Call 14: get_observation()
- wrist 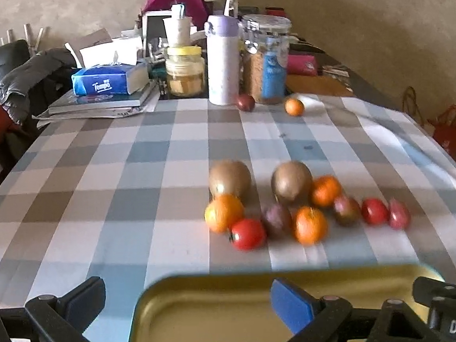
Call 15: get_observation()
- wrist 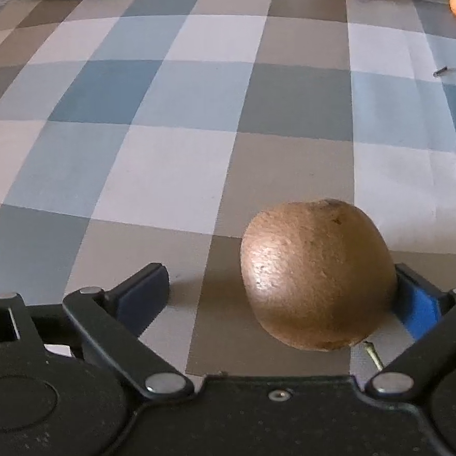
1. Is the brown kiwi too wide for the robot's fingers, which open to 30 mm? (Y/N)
Y
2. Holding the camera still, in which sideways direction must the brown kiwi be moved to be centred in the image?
left
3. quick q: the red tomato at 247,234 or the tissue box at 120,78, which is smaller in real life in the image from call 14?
the red tomato
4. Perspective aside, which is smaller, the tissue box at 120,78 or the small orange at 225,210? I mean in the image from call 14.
the small orange
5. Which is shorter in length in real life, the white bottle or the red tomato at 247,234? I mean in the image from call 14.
the red tomato
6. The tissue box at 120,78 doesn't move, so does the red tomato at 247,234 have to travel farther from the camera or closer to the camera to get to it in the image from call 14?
farther
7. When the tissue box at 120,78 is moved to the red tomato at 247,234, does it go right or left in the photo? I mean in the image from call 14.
right
